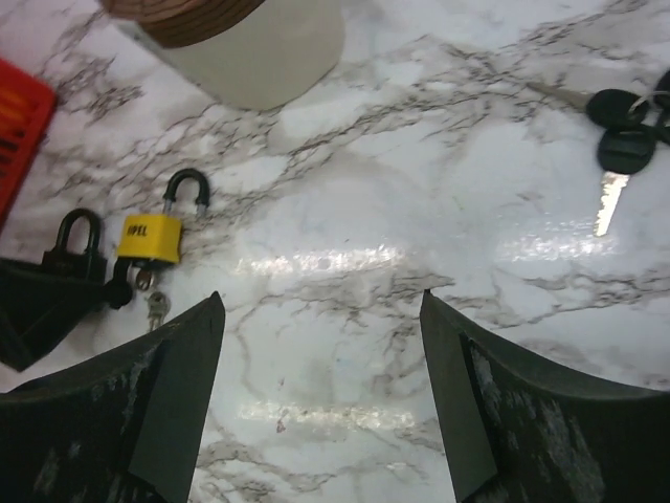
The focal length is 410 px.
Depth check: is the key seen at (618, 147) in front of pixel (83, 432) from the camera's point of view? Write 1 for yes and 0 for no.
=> 0
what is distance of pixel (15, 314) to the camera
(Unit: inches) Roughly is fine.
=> ~11 inches
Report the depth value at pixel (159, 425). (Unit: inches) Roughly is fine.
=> ~4 inches
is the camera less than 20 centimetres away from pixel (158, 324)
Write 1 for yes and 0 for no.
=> 0
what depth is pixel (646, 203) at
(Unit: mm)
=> ~220 millimetres
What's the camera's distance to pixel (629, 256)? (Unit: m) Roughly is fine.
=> ~0.22 metres
